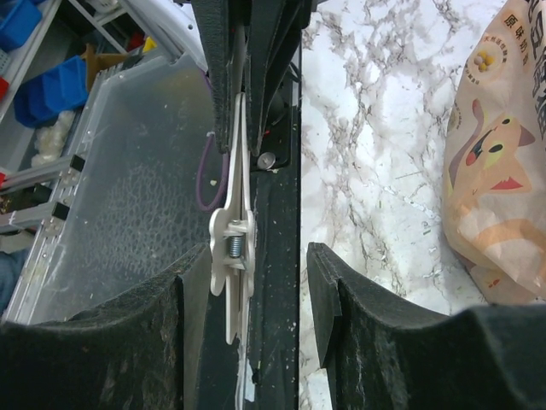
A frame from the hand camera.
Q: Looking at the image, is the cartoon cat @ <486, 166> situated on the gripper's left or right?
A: right
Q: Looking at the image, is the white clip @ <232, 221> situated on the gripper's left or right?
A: left
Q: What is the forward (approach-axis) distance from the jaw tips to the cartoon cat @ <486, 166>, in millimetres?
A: 103 millimetres
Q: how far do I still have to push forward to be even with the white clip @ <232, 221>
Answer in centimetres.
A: 1.9 centimetres
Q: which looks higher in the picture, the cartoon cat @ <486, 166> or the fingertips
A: the cartoon cat @ <486, 166>
